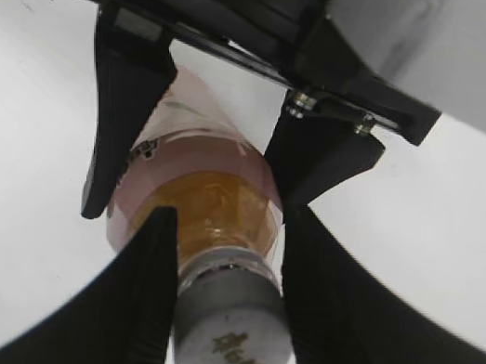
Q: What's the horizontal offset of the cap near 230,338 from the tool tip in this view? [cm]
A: Left 0.1 cm
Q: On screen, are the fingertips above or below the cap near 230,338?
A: Above
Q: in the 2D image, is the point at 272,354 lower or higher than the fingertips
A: Lower
